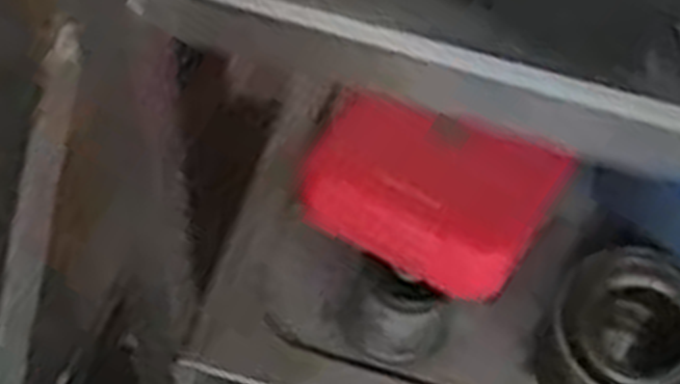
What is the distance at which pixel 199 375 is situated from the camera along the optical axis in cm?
67.4

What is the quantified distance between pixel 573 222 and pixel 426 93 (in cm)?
32.7

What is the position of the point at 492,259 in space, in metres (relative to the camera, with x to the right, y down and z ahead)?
(0.064, 0.029, 0.615)

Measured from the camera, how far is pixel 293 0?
422 mm

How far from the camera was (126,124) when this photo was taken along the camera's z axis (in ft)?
2.691

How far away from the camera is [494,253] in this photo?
24.18 inches

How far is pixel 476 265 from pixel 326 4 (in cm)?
22.4

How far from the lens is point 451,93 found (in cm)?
43.2

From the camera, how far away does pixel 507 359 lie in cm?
70.1

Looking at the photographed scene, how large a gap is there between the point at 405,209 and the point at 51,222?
33.7 cm

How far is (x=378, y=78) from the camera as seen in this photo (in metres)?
0.435

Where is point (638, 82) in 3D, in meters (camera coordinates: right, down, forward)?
(0.084, -0.031, 0.414)

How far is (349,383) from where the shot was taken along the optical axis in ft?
2.185

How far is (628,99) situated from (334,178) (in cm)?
21.9

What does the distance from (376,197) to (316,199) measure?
0.027 m

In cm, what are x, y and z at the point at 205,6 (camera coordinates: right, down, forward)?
(-4.0, -5.5, 43.4)

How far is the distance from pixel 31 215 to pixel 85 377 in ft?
0.637

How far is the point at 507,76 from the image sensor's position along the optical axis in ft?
1.383
